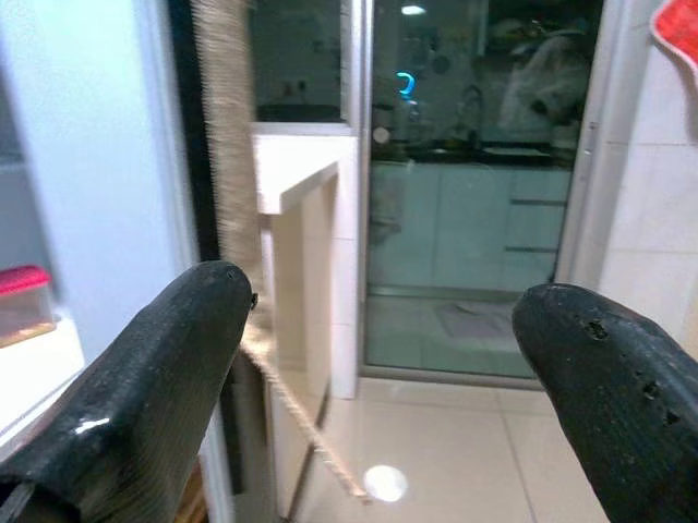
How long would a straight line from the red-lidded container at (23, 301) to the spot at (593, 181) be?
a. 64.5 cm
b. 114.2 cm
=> b.
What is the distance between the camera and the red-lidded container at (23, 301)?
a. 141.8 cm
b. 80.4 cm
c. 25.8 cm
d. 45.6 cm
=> d.
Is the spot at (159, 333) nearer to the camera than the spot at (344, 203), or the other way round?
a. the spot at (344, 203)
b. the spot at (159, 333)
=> b.
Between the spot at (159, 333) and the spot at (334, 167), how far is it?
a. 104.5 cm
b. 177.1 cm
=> a.
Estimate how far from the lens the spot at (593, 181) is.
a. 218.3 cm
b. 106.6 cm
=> b.
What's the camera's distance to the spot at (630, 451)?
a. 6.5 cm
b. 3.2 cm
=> a.
